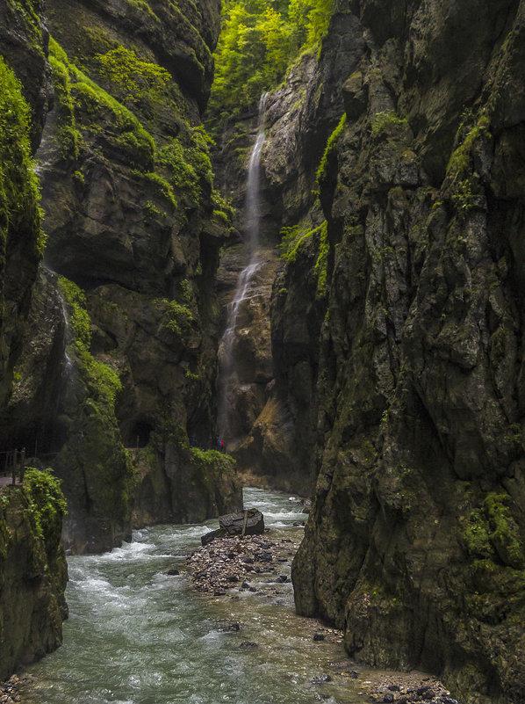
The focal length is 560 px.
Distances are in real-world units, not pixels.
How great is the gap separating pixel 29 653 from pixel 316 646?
5.62 metres

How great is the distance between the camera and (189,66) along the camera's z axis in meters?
36.6

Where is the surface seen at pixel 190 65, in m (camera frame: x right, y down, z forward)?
(-4.65, -18.59, 36.62)

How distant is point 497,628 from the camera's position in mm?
8461

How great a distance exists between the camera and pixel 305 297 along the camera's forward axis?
37.2 metres

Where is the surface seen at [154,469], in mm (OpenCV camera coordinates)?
(-5239, 5731, 27469)

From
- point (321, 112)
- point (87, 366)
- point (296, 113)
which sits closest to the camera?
point (87, 366)

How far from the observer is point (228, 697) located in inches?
387

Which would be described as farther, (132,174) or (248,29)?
(248,29)

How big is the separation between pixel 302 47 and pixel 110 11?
24.4 m

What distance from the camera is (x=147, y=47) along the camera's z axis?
33.9m

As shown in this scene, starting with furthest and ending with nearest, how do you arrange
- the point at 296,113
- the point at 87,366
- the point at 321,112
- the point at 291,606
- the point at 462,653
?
the point at 296,113 > the point at 321,112 > the point at 87,366 > the point at 291,606 > the point at 462,653

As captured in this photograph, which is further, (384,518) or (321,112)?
(321,112)

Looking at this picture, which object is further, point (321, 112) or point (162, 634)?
point (321, 112)

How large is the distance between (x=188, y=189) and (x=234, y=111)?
27768 mm

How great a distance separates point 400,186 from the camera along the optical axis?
42.6 ft

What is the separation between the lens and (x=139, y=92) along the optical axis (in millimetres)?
31516

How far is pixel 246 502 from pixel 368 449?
23536mm

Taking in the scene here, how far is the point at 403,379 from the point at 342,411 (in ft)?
10.3

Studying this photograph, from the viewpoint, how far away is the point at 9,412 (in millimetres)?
17047

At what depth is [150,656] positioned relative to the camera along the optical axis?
461 inches

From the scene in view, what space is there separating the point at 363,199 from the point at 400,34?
4.39 metres

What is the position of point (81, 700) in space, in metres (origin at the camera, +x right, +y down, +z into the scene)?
(-3.08, 5.92, 9.57)
